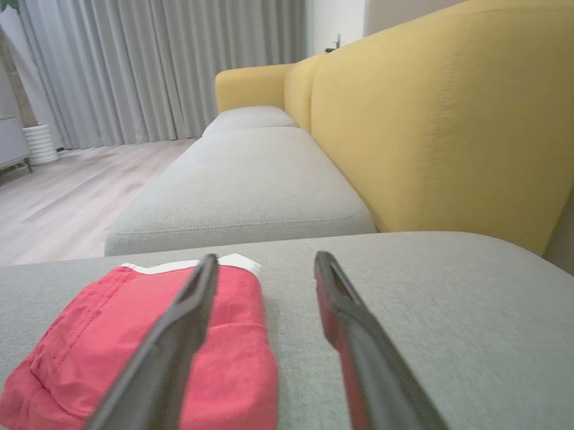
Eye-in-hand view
As for the surface at 314,46 and the surface at 6,288, the farther away is the surface at 314,46.
Seen from the camera, the surface at 251,57 lies at a depth of 128 inches.
The surface at 419,130 has a depth from the camera of 21 inches.
From the viewpoint of this photo, the surface at 567,53 is 18 inches away.
